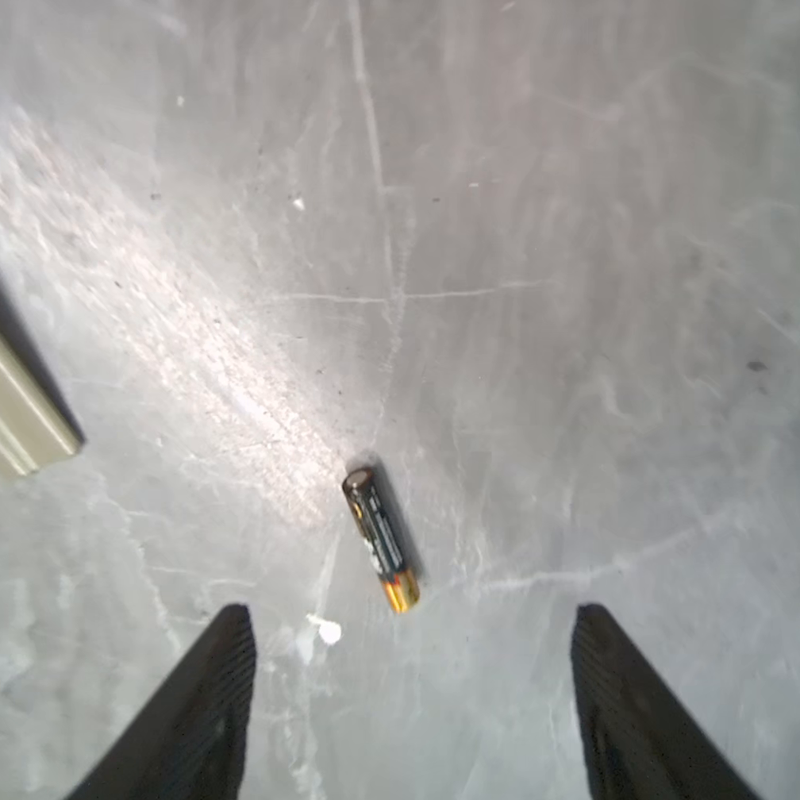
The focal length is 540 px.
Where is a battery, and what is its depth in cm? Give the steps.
Pixel: (358, 486)
Endpoints: (354, 470), (407, 609)
Apparent span = sqrt((407 - 354)^2 + (609 - 470)^2) = 149 px
True span ≈ 4.8 cm
Depth = focal length * true span / apparent span = 540 * 4.8 / 149 = 17.4 cm
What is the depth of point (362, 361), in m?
0.15
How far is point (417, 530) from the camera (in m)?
0.17
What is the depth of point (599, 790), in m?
0.08
